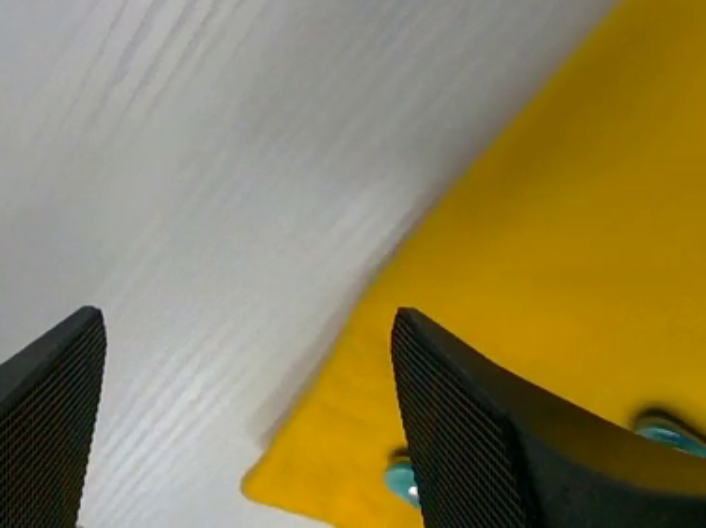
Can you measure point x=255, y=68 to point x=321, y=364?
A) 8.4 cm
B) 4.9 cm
A) 8.4 cm

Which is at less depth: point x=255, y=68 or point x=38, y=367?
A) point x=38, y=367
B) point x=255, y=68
A) point x=38, y=367

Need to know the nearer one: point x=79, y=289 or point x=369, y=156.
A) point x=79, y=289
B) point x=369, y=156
B) point x=369, y=156

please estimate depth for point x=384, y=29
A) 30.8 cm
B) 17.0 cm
B) 17.0 cm

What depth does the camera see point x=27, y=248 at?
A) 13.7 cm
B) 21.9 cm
B) 21.9 cm

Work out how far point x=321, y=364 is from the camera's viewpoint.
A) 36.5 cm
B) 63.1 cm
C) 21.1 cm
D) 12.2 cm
C) 21.1 cm

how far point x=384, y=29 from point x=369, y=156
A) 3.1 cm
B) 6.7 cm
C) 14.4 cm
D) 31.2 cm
A) 3.1 cm

